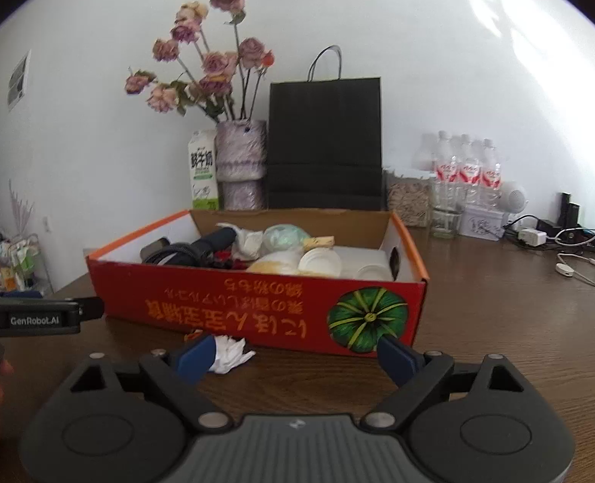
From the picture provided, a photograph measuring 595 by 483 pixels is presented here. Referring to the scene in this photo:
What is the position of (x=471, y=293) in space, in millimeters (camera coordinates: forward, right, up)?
(302, 218, -60)

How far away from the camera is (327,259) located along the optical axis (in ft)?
0.914

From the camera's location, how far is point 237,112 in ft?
2.016

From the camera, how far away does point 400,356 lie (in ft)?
0.340

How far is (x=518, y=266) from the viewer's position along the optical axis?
1.247 feet

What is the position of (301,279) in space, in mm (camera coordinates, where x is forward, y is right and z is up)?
(196, 3, -26)

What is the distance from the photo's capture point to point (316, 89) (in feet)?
1.862

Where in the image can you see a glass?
[444,220]

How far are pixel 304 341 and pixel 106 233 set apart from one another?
1106 mm

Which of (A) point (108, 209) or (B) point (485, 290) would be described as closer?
(B) point (485, 290)

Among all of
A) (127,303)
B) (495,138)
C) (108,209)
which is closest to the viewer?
(127,303)

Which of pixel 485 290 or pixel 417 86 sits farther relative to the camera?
pixel 417 86

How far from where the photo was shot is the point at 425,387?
64mm

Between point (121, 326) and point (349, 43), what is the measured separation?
0.757m

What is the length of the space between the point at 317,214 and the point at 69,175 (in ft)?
4.000

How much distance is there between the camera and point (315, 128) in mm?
587

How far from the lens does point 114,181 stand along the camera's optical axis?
89.5cm

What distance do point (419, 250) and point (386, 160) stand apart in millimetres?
303
